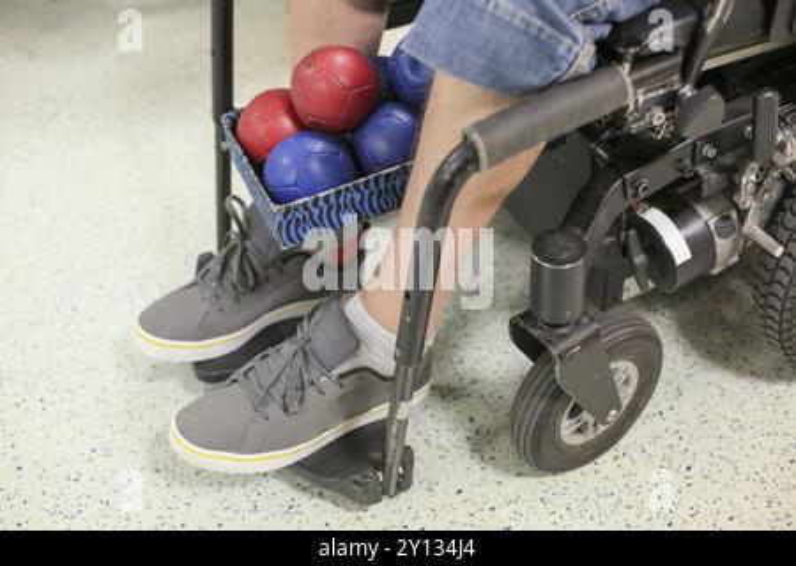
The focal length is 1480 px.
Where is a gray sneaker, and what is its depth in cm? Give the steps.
Position in the image: (287, 402)
Endpoints: (177, 453), (427, 361)
Apparent size = sqrt((427 - 177)^2 + (453 - 361)^2) = 266 px
Physical size ≈ 26.9 cm
Distance = focal length * physical size / apparent size = 1480 * 26.9 / 266 = 149.7 cm
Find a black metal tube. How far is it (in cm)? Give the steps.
Position in the image: (420, 301)
Endpoints: (384, 492), (462, 142)
Apparent size = sqrt((462 - 384)^2 + (492 - 142)^2) = 359 px
Physical size ≈ 31.2 cm
Distance = focal length * physical size / apparent size = 1480 * 31.2 / 359 = 128.6 cm
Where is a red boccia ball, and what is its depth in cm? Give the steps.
Position in the image: (335, 89)
Endpoints: (298, 114), (370, 64)
Apparent size = sqrt((370 - 298)^2 + (114 - 64)^2) = 88 px
Physical size ≈ 8.7 cm
Distance = focal length * physical size / apparent size = 1480 * 8.7 / 88 = 146.3 cm
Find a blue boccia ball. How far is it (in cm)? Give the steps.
Position in the image: (306, 167)
Endpoints: (264, 179), (349, 154)
Apparent size = sqrt((349 - 264)^2 + (179 - 154)^2) = 89 px
Physical size ≈ 8.6 cm
Distance = focal length * physical size / apparent size = 1480 * 8.6 / 89 = 143.0 cm
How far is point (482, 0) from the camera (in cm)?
121.5
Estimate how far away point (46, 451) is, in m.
1.561
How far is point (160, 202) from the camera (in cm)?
190.9
